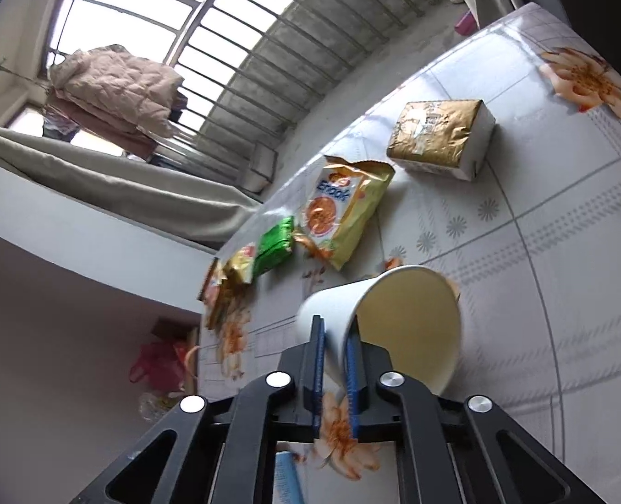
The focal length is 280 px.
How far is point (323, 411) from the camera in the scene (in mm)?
196

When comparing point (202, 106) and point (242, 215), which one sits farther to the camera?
point (202, 106)

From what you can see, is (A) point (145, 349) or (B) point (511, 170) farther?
(A) point (145, 349)

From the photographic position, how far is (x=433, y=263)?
161mm

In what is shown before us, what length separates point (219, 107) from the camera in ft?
5.43

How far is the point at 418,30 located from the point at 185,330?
6.160ft

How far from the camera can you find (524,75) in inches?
4.98

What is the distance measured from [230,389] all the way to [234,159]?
6.430 ft

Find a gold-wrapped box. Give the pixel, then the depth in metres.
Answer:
[441, 138], 0.152 metres

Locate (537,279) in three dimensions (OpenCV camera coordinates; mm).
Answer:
(110, 13, 104)

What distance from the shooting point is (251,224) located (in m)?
0.44

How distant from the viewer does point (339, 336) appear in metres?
0.11

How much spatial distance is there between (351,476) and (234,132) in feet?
6.79

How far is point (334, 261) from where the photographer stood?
22.1 cm

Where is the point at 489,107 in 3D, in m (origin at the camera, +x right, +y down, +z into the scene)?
(0.123, -0.104, 0.149)

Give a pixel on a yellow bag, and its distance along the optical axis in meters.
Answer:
(340, 211), 0.228 meters

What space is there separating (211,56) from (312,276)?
173.2 cm

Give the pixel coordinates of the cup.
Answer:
[403, 322]

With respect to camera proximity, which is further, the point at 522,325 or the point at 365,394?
the point at 522,325

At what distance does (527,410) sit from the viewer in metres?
0.09
